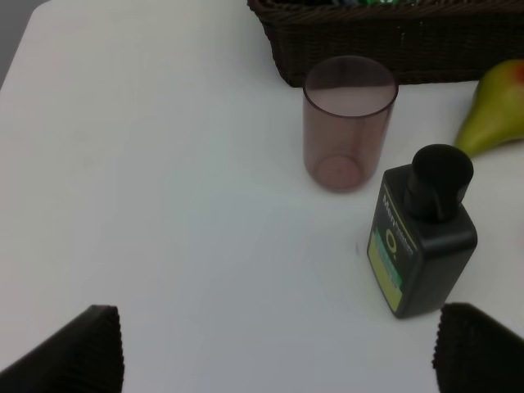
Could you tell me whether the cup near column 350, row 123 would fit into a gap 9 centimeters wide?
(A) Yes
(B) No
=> (A) Yes
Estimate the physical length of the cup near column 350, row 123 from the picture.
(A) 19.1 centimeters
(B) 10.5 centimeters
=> (B) 10.5 centimeters
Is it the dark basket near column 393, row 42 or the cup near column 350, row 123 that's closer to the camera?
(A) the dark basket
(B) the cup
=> (B) the cup
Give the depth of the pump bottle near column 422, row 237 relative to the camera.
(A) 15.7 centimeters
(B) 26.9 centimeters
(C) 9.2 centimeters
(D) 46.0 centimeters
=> (B) 26.9 centimeters
